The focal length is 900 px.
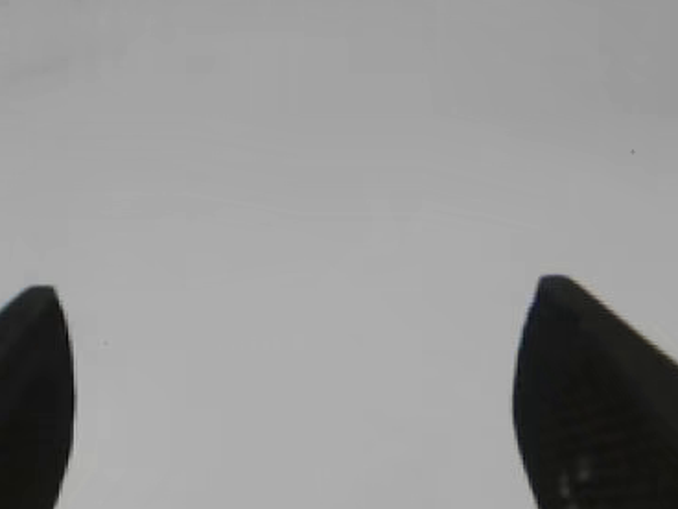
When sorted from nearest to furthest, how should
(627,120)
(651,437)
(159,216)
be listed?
(651,437), (159,216), (627,120)

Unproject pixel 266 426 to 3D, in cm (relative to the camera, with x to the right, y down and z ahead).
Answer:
(-2.8, 6.4, 34.8)

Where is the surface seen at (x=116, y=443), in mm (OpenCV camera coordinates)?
(-82, 70, 342)

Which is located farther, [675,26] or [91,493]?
[675,26]

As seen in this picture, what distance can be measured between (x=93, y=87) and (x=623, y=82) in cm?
26.0

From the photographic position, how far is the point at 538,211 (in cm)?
40.3

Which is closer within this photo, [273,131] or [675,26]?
[273,131]

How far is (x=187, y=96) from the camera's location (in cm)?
43.0

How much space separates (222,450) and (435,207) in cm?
14.0

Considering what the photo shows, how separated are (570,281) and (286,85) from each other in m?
0.162

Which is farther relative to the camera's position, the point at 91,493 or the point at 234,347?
the point at 234,347

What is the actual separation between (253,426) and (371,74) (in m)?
0.187

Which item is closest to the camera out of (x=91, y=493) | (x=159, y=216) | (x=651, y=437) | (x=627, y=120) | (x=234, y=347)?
(x=651, y=437)

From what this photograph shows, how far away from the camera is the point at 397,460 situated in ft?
1.127

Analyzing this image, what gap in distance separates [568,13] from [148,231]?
0.807 ft

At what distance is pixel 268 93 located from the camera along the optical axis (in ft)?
1.422

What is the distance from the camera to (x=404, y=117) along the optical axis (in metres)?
0.428

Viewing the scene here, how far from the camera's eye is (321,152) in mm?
416

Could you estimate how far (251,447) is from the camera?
0.344m

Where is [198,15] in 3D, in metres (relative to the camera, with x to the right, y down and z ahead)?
(-0.073, -0.124, 0.459)

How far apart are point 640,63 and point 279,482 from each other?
0.272 metres

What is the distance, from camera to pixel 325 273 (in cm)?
38.2

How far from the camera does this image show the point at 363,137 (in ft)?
1.383
